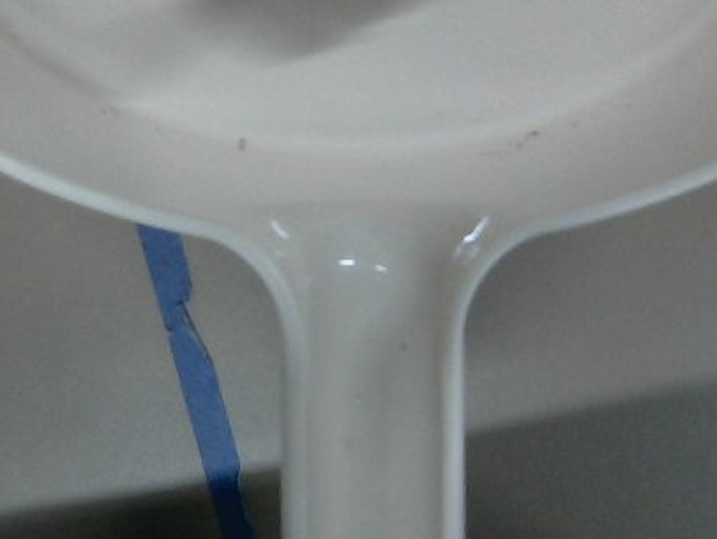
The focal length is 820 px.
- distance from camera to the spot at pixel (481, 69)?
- 17.4cm
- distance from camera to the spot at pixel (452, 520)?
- 14.2cm
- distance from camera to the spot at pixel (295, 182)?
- 16.0cm
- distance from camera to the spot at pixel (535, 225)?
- 15.3cm
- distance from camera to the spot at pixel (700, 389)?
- 21.8cm
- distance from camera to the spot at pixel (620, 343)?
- 21.5cm
